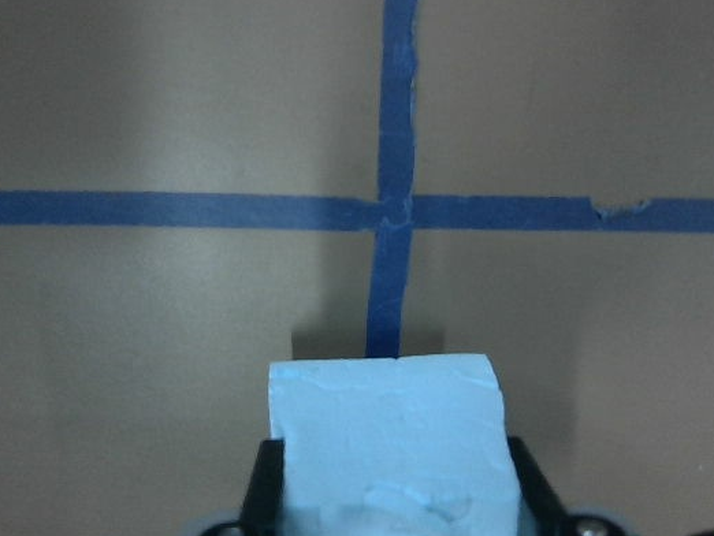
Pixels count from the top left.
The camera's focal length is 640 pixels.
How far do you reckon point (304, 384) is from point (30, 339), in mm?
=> 86
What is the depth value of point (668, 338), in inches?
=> 7.5
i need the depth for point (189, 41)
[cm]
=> 16.2
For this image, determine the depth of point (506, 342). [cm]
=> 19.1
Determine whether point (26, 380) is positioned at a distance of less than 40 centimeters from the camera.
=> yes
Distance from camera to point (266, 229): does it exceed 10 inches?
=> no
